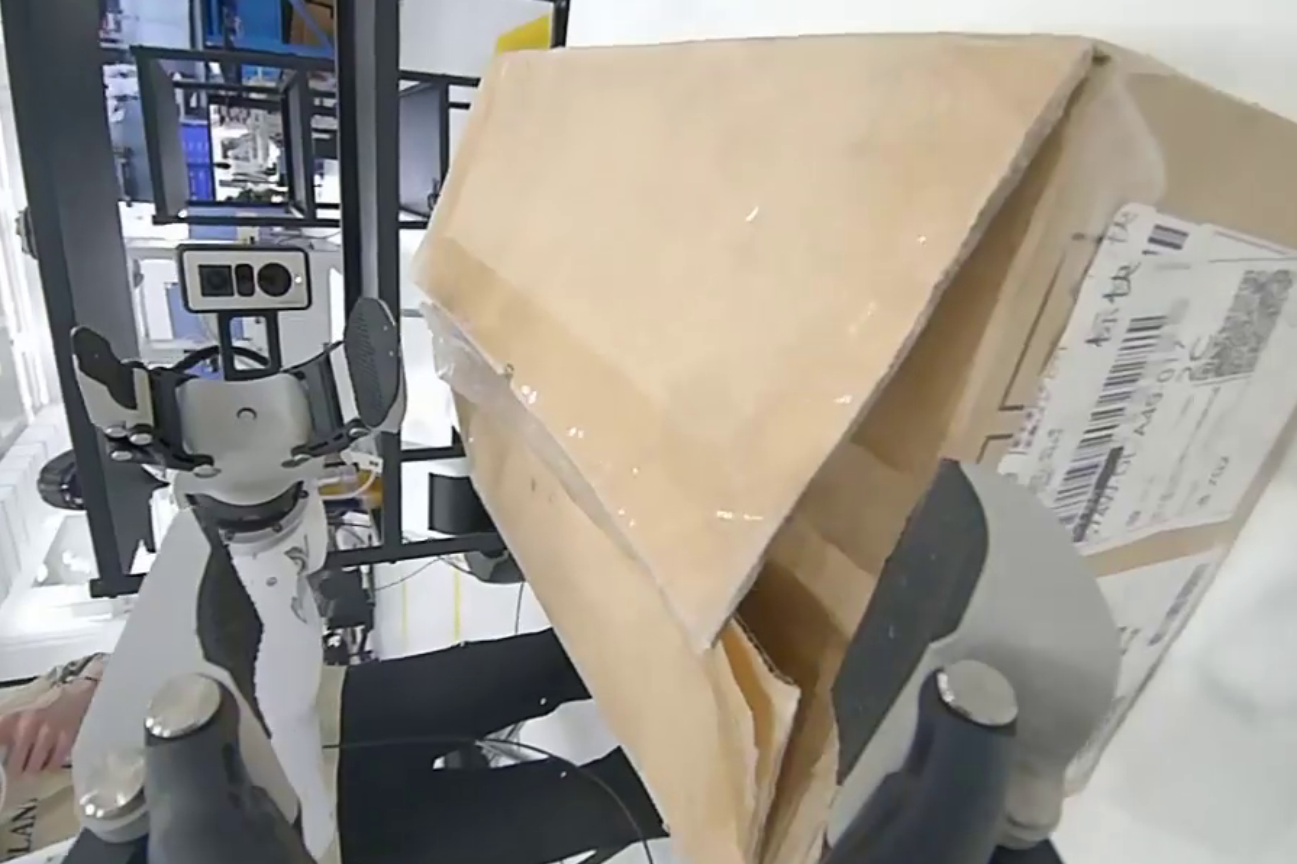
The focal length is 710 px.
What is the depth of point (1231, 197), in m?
0.132
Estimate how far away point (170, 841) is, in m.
0.064
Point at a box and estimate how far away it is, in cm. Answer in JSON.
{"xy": [732, 286], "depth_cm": 17.3}
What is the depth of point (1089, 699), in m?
0.072
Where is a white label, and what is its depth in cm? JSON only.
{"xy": [1196, 339], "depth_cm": 15.1}
